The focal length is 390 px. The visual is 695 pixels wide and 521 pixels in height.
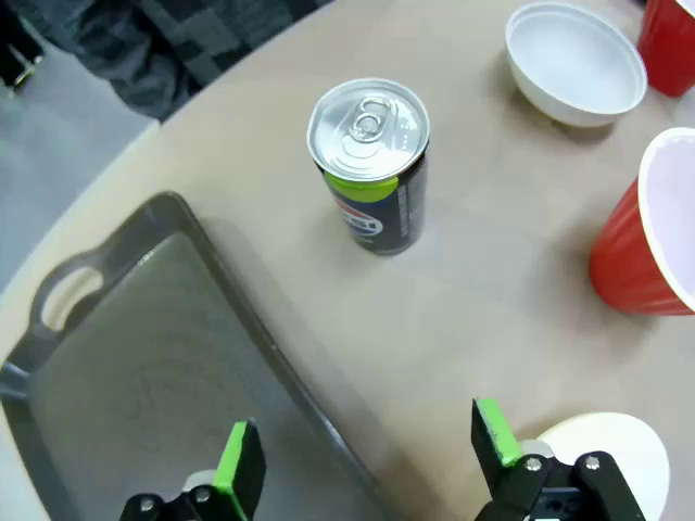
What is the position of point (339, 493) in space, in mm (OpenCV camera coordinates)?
(0, 140, 219)

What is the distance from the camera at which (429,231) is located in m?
0.247

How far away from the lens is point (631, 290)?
0.174 metres

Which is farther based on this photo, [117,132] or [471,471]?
[117,132]

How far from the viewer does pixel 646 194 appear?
139 millimetres

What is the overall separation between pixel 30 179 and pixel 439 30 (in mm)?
1523

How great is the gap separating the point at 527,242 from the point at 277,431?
0.662 feet

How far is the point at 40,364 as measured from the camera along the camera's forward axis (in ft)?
0.824

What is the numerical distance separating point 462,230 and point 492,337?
7.1 cm

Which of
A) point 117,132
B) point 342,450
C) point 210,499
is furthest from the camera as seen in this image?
point 117,132

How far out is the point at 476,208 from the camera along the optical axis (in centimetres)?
24.8

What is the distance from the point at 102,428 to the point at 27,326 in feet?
0.356

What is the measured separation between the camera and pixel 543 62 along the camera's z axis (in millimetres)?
265

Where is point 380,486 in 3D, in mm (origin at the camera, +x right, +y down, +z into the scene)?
(26, 135, 219)

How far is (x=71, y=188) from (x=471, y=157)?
1357 millimetres

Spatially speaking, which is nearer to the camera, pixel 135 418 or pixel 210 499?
pixel 210 499

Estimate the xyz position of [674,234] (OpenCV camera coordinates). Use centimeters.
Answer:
(15.6, -1.6, 13.5)

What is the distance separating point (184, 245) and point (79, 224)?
10.3cm

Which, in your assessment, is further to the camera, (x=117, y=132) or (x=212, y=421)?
(x=117, y=132)

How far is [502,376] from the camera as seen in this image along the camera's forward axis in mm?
226

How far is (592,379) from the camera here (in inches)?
8.66

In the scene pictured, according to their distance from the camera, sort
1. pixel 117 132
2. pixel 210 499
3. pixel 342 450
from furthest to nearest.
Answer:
pixel 117 132 → pixel 342 450 → pixel 210 499

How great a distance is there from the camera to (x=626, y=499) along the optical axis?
0.065 m
